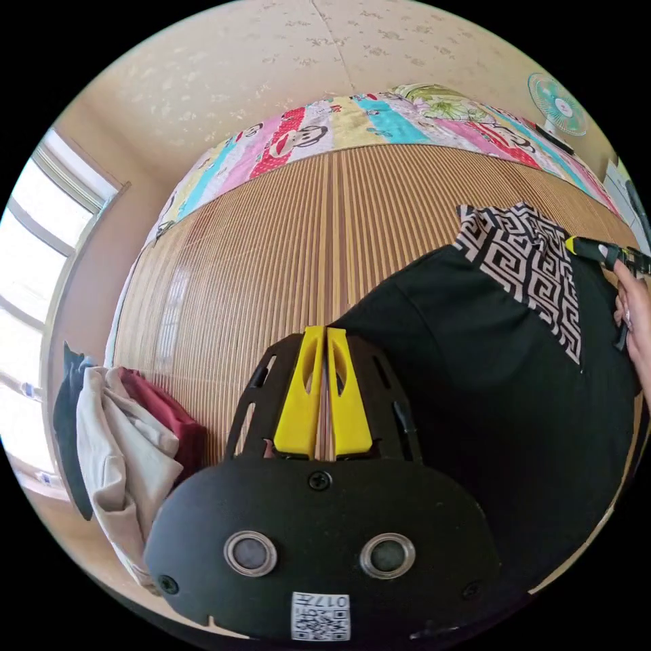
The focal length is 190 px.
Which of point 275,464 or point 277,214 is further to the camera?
point 277,214

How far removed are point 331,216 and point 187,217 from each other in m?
0.42

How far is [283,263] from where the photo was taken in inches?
8.22

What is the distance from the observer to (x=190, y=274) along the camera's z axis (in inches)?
10.41

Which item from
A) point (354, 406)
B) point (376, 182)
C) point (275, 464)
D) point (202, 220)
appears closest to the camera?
point (275, 464)

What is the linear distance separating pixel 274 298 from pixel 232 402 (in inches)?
4.76

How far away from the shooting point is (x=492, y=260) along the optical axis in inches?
5.39

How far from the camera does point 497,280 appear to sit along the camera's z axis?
0.433 ft

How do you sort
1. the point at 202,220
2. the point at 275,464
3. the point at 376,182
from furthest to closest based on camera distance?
the point at 202,220
the point at 376,182
the point at 275,464

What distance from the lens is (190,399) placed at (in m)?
0.20

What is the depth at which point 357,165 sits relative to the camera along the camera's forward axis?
23.4cm

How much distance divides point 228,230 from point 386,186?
0.25 metres

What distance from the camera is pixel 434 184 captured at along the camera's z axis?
191mm

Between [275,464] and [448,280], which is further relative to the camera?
[448,280]

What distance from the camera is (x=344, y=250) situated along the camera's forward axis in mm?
192

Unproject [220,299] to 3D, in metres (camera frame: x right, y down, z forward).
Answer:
(-0.142, -0.042, 0.225)

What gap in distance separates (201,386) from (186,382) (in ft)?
0.12

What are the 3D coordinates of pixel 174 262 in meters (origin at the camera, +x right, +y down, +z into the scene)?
(-0.317, -0.142, 0.301)

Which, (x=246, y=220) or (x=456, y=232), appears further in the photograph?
(x=246, y=220)

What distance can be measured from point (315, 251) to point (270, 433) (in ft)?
0.62

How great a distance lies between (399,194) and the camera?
196 mm

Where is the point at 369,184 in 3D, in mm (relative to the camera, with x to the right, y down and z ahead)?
(55, -203, 214)

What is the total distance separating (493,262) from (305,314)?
0.19m
